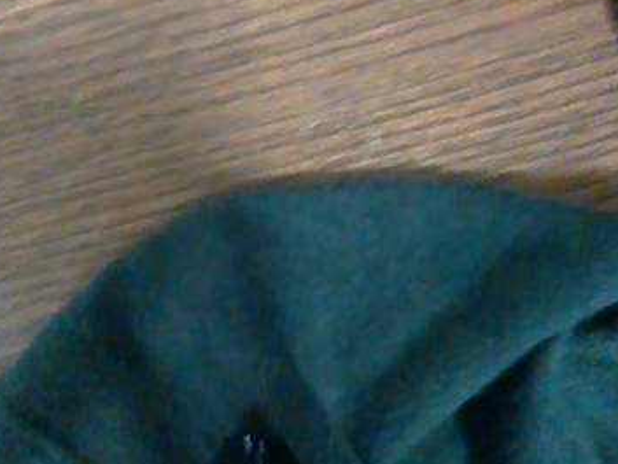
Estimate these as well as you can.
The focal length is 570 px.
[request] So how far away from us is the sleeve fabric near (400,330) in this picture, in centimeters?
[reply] roughly 9.9 cm
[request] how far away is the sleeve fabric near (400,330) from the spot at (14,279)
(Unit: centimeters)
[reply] roughly 6.8 cm
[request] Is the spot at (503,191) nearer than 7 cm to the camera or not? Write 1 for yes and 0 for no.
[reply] 0
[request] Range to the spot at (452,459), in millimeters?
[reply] roughly 100 mm
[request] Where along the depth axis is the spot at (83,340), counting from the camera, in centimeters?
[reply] roughly 9.3 cm
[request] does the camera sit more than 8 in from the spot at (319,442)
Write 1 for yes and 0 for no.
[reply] 0
